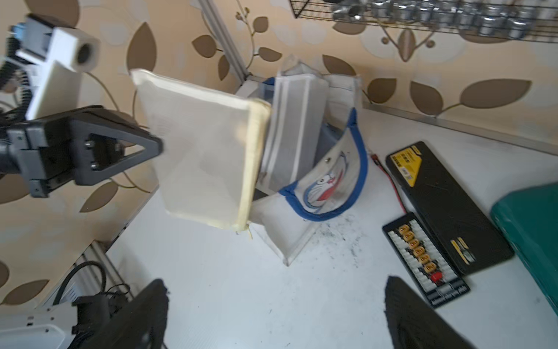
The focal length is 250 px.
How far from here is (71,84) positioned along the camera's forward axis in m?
0.233

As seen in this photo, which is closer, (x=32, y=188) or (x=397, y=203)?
(x=32, y=188)

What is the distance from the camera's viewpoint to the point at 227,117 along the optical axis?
21.0 centimetres

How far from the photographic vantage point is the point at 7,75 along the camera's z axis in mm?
212

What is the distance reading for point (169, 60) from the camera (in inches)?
29.35

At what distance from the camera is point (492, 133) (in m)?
0.536

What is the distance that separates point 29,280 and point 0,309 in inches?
3.17

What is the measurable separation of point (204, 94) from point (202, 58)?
73.6cm

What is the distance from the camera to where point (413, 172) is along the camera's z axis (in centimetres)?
52.3

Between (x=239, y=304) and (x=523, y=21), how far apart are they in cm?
60.5

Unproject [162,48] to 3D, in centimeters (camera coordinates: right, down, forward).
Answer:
(-35.6, -35.9, 71.2)

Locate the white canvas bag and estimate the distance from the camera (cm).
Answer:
[325,181], 42.3 cm

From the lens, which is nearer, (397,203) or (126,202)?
(397,203)

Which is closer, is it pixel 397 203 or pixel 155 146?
pixel 155 146

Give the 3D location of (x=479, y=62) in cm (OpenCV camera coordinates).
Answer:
(37.6, -19.9, 46.2)

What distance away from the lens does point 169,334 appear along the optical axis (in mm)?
572

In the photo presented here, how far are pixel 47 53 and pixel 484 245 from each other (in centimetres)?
62.5

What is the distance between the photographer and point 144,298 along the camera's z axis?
0.278 feet
